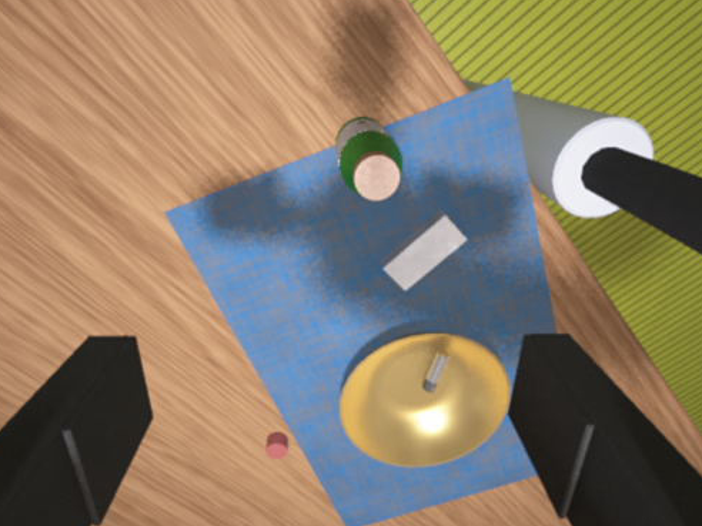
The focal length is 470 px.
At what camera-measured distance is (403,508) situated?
629 millimetres

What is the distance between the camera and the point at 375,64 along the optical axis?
1.315ft

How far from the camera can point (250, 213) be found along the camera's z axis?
1.458 feet

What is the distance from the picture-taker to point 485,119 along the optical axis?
42.4 cm

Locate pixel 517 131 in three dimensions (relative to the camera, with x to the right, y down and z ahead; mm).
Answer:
(148, -117, 430)

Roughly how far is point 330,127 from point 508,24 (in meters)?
0.771

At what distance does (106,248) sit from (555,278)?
451mm

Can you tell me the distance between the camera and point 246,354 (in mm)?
509

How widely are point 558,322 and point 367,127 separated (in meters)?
0.316

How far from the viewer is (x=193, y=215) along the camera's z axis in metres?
0.442

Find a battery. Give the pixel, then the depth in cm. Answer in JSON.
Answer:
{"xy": [435, 371], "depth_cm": 51.1}

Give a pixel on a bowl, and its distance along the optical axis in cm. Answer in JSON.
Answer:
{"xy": [417, 415], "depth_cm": 55.3}

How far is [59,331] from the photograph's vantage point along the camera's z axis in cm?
48.3

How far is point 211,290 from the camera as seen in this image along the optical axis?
474mm

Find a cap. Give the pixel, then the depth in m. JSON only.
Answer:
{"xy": [277, 445], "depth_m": 0.543}

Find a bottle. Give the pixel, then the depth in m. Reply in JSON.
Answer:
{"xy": [368, 158], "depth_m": 0.311}

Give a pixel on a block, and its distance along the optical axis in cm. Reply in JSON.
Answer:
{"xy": [423, 250], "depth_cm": 45.1}

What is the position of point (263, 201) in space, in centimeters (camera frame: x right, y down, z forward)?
(-8.2, -5.7, 44.1)
